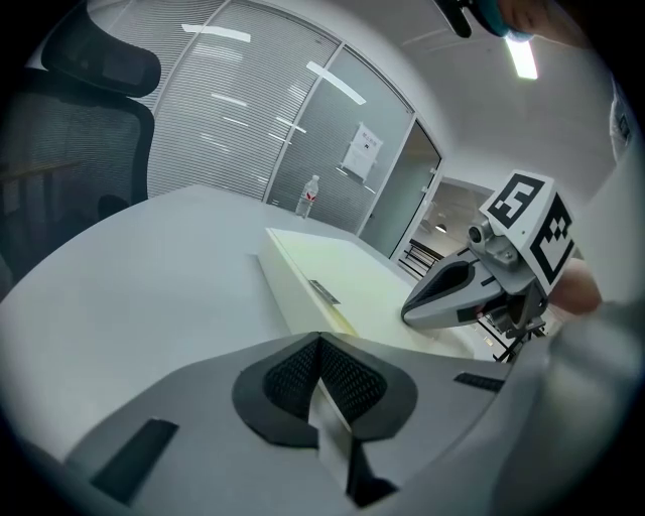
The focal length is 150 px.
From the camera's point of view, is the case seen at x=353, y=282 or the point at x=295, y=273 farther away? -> the case seen at x=353, y=282
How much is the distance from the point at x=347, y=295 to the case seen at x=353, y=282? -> 0.037m
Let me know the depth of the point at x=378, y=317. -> 0.149m
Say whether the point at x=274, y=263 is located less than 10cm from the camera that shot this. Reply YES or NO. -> NO
